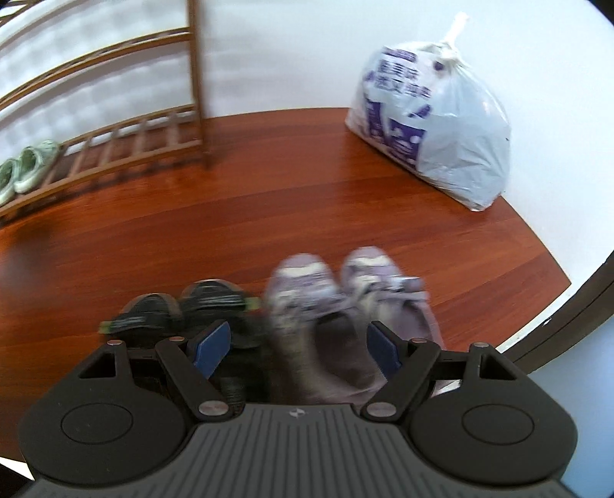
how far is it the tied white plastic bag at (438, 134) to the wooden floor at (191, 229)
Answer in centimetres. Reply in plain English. About 41.7cm, straight-line.
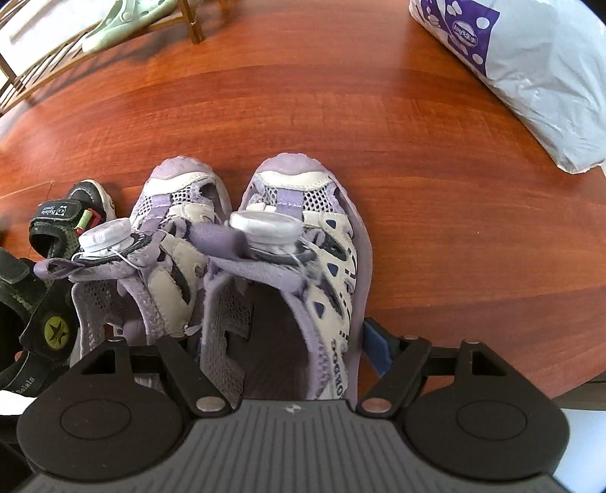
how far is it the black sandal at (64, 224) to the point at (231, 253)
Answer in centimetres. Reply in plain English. About 16.6cm, straight-line.
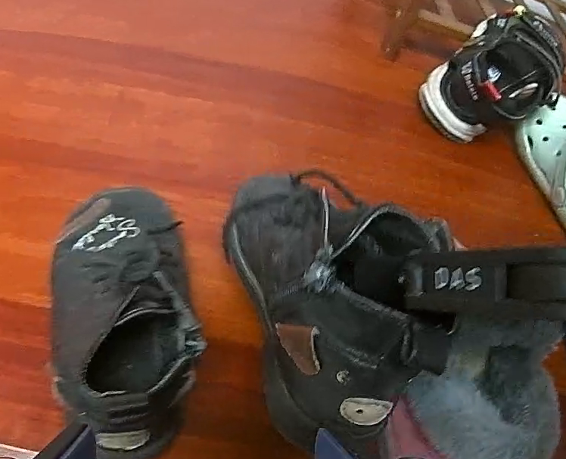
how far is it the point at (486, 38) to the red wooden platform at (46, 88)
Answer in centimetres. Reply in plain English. About 37.0cm, straight-line.
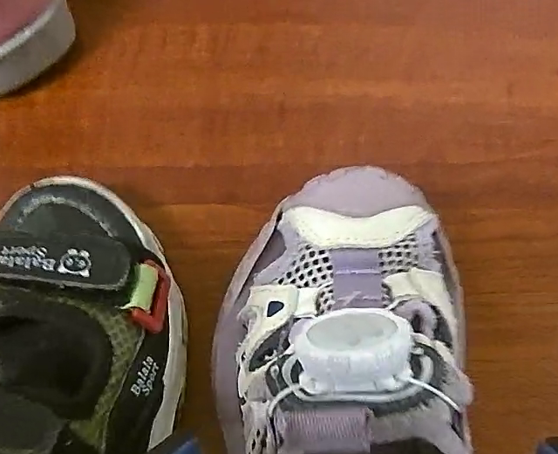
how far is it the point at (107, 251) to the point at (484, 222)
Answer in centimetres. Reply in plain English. About 15.1cm, straight-line.
